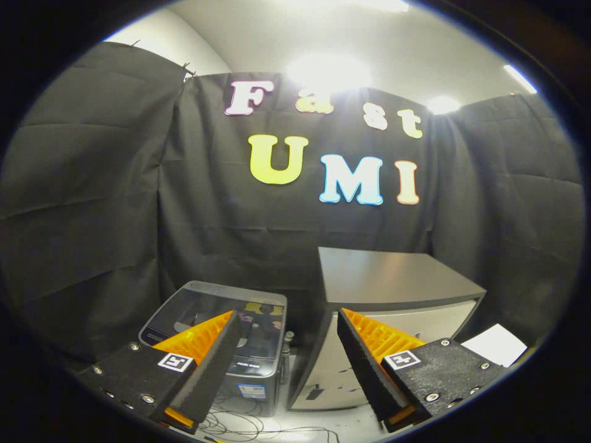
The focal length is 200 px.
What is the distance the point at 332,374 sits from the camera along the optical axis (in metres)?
0.388

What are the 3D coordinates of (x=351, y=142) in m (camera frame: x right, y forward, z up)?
(0.323, 1.065, 0.529)

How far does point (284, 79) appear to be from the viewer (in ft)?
3.192

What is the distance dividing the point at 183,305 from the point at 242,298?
211 millimetres

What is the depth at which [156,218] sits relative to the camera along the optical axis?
0.880 meters

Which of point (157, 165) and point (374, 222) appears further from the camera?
point (374, 222)

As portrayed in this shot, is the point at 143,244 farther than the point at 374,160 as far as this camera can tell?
No

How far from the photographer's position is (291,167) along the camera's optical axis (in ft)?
3.510

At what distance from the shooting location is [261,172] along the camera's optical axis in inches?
41.47

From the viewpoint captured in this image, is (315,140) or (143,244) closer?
(143,244)

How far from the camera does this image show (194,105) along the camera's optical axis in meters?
0.861

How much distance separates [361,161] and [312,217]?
1.532 ft

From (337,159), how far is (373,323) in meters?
1.089

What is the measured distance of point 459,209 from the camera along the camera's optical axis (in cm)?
93.7

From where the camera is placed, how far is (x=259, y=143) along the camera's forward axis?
1.024 m

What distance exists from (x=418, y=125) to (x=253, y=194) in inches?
49.37

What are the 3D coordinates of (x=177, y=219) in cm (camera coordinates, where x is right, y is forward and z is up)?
(-62.0, 94.6, 1.7)
